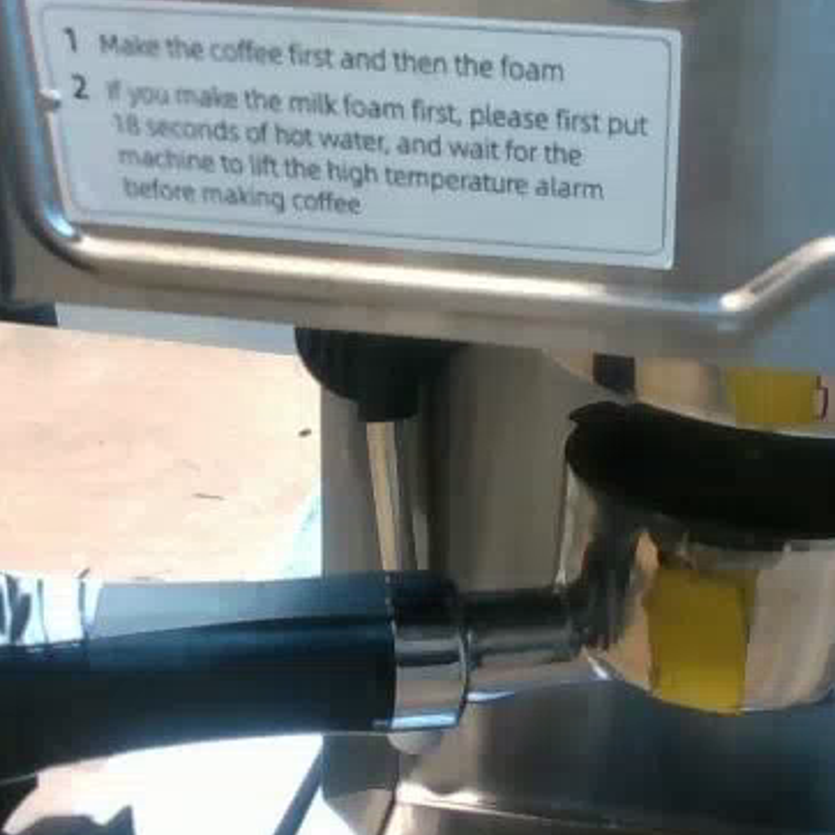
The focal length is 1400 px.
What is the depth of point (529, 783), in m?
0.349
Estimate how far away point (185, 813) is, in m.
0.343
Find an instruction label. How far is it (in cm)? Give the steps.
Pixel: (386, 130)
Edge pixels: (49, 112), (675, 149)
Size in pixels = √((675 − 49)² + (149 − 112)²) = 627 px
Physical size ≈ 7.0 cm
Distance = focal length × physical size / size in pixels = 1400 × 7.0 / 627 = 15.6 cm
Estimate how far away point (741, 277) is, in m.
0.155
